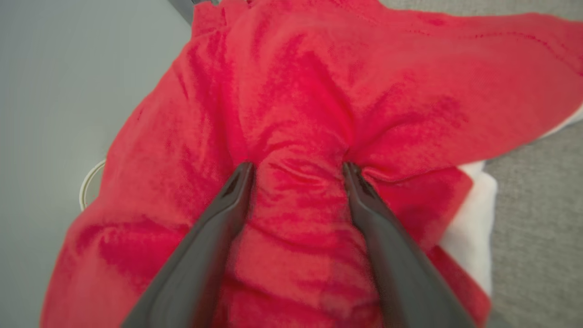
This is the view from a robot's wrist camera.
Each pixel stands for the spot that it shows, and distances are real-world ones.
Input: Judging from the image, how far is the point at (77, 18) from the point at (93, 160)? Reply in plain English.
Output: The distance separating the point at (77, 18) and the point at (93, 160) is roughly 27.6 centimetres.
Input: Can you tell how far the point at (77, 18) is from the camera? Reply in plain English.
Output: The z-distance from the camera to the point at (77, 18) is 37.4 centimetres.
Input: Could you check if the point at (80, 67) is closer to the camera than 78 centimetres? Answer yes or no.
Output: Yes
Input: 30 centimetres — is the point at (154, 47) closer than that to the camera? Answer yes or no.
Output: No
Input: How far into the scene is the point at (83, 86), counting from the camera? Reply in plain English.
Output: The camera is separated from the point at (83, 86) by 41.7 centimetres.
